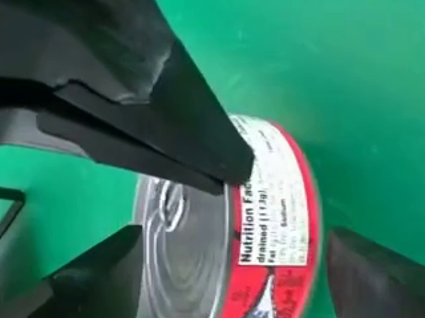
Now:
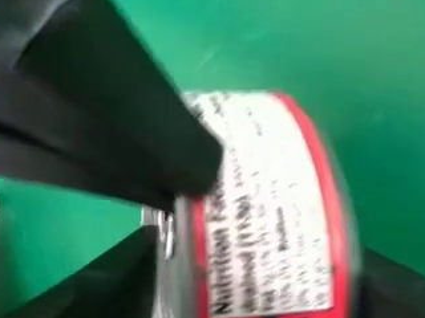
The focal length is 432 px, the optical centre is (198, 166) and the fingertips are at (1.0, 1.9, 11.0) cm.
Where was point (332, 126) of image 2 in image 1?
[336, 145]
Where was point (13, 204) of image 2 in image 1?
[39, 201]
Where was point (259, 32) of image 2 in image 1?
[281, 65]
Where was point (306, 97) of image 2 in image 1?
[316, 119]
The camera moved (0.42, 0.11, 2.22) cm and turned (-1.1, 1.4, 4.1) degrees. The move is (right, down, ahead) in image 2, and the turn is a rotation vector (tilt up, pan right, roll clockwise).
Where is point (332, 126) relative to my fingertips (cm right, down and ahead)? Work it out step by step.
In image 1: (336, 145)
Lens distortion: small
With the camera's turn undone = (336, 145) rotated by (1.1, -1.4, -4.1) degrees = (323, 127)
Parallax in x = 323 - 332 = -9 px, too small to triangulate
Depth: about 13.8 cm
Right of the camera = (x - centre x) * depth / focal length = (332 - 198) * 13.8 / 432 = 4.3 cm
Down from the camera = (y - centre y) * depth / focal length = (126 - 166) * 13.8 / 432 = -1.3 cm
Offset = (right, down, depth) - fingertips = (4.3, -1.3, 13.8) - (1.0, 1.9, 11.0) = (3.3, -3.2, 2.8) cm
Between the fingers? no
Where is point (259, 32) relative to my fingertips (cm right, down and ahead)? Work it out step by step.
In image 1: (281, 65)
Lens distortion: small
With the camera's turn undone = (281, 65) rotated by (1.1, -1.4, -4.1) degrees = (263, 51)
Parallax in y = 51 - 32 = 19 px
Pixels from centre = 51 - 166 = -115 px
Depth = (focal length * move down - pixels from centre * move ahead) / parallax = (432 * 0.11 - (-115) * 2.22) / 19 = (47.52 - (-255.3)) / 19 = 302.82 / 19 = 15.9 cm
Right of the camera = (x - centre x) * depth / focal length = (259 - 198) * 15.9 / 432 = 2.2 cm
Down from the camera = (y - centre y) * depth / focal length = (32 - 166) * 15.9 / 432 = -4.9 cm
Offset = (right, down, depth) - fingertips = (2.2, -4.9, 15.9) - (1.0, 1.9, 11.0) = (1.2, -6.8, 4.9) cm
Between the fingers? no
